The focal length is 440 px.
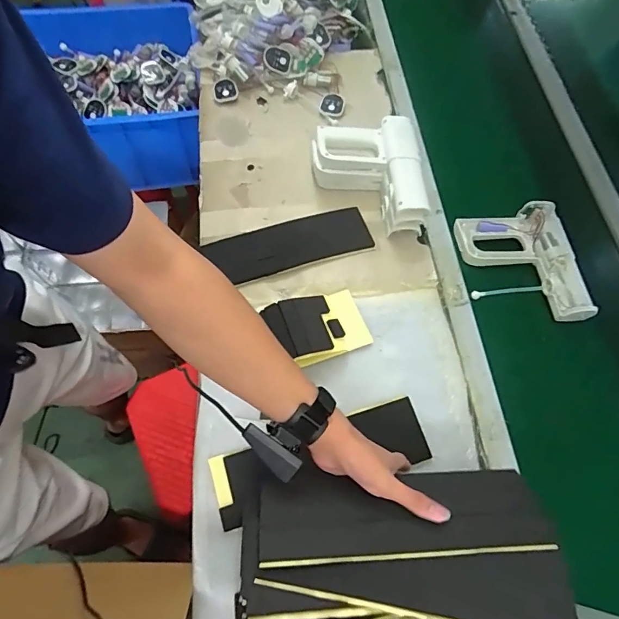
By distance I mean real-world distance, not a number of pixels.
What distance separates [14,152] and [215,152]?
674 mm

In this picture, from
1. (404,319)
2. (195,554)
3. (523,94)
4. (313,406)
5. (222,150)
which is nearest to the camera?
(313,406)

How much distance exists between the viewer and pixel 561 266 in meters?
0.74

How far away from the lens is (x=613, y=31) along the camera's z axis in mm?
1015

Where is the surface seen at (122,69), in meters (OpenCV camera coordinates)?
(-0.457, -0.586, 1.064)

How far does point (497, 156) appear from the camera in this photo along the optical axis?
1.26 metres

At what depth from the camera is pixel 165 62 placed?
3.584 ft

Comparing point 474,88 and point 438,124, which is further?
point 438,124

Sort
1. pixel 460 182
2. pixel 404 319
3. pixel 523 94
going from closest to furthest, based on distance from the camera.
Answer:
pixel 404 319 < pixel 523 94 < pixel 460 182

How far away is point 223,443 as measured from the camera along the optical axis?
605 millimetres

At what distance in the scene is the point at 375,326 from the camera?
0.73 m

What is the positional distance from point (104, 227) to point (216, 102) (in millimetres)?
729

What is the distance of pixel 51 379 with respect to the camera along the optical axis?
0.68 meters

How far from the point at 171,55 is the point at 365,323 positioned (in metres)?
0.88

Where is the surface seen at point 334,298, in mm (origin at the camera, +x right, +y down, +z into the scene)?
(41, -18, 711)

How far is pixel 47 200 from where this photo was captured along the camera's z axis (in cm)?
26.5

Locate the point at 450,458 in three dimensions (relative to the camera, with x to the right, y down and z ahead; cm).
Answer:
(20.4, 21.5, 63.0)

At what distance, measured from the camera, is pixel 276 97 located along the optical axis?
0.93m

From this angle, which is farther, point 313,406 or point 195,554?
point 195,554

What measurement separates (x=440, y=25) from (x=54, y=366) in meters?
1.13

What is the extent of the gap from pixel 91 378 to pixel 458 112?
1.15m

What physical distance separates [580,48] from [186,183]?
1.02 m

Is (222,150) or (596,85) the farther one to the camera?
(596,85)
